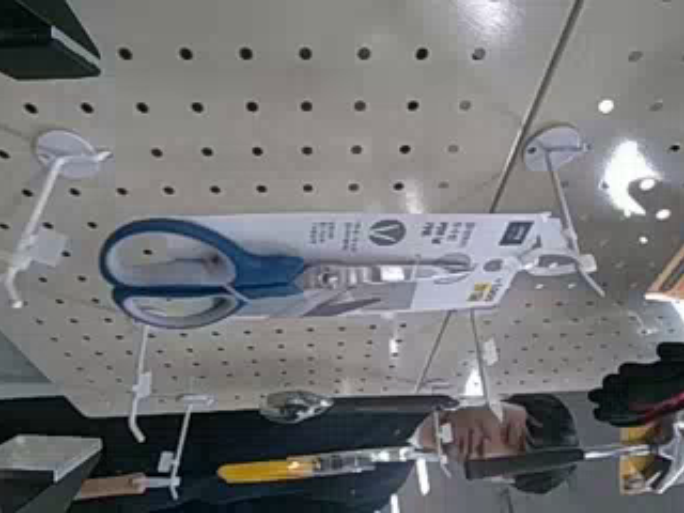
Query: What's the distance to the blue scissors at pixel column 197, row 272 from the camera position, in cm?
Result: ~21 centimeters
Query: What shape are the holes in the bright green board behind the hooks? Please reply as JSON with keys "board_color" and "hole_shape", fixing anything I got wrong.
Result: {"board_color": "off-white, not bright green", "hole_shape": "round"}
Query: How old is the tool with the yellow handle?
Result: Can't tell from a photo.
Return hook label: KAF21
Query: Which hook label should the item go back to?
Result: It should go back to the hook labelled KAF21.
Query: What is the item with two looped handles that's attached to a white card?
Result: It is a pair of scissors.
